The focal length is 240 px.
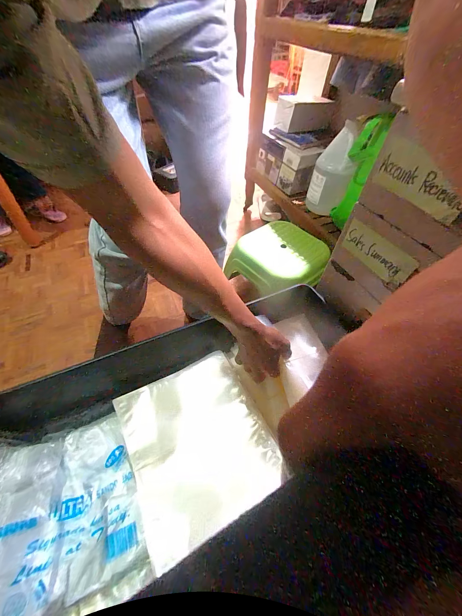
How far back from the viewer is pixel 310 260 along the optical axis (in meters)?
0.680

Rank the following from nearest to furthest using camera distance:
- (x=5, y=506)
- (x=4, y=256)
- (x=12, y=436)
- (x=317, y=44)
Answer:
1. (x=5, y=506)
2. (x=12, y=436)
3. (x=317, y=44)
4. (x=4, y=256)

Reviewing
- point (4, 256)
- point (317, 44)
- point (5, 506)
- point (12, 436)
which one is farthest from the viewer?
point (4, 256)

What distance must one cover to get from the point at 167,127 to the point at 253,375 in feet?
1.615

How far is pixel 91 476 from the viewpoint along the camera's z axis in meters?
0.461

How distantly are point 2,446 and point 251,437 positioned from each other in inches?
18.09

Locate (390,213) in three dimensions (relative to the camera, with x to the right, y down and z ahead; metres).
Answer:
(0.249, -0.148, 0.368)

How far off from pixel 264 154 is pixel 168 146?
2.422 ft

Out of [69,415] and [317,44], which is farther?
[317,44]

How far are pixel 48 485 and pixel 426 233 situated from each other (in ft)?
2.437

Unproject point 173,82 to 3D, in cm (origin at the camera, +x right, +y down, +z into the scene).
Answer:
(-9.0, -35.7, 37.3)

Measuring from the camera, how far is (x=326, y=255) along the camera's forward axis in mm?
687

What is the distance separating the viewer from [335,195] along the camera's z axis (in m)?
0.841

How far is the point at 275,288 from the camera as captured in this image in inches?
26.21

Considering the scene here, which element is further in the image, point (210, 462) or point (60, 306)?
point (60, 306)

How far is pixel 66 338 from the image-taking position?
814mm

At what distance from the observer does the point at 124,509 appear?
16.85 inches

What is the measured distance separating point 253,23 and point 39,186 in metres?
1.087

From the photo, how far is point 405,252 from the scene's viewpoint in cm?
36.2

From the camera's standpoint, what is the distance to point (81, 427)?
493 mm

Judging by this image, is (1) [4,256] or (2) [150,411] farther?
(1) [4,256]

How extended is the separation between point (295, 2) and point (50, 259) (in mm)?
1263

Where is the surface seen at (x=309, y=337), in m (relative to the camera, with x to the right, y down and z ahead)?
(0.187, 0.070, 0.560)
